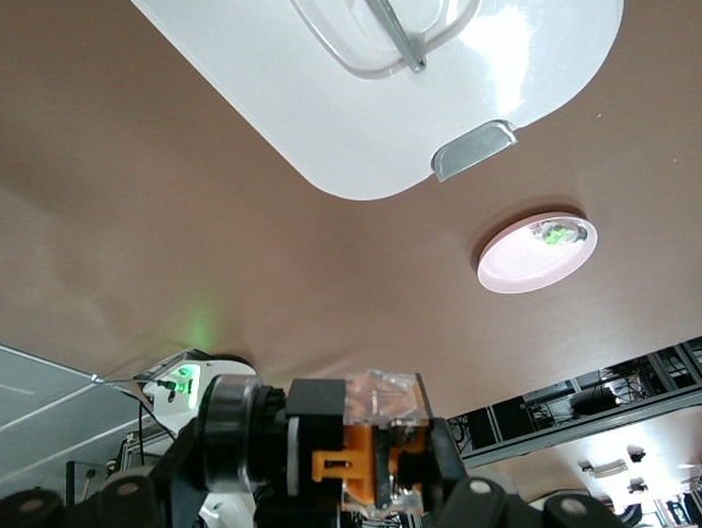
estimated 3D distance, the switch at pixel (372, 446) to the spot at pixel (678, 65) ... 579mm.
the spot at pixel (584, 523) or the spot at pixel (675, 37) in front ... The spot at pixel (584, 523).
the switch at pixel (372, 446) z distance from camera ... 130mm.
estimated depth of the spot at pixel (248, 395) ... 140mm.
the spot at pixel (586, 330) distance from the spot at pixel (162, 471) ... 1052mm.
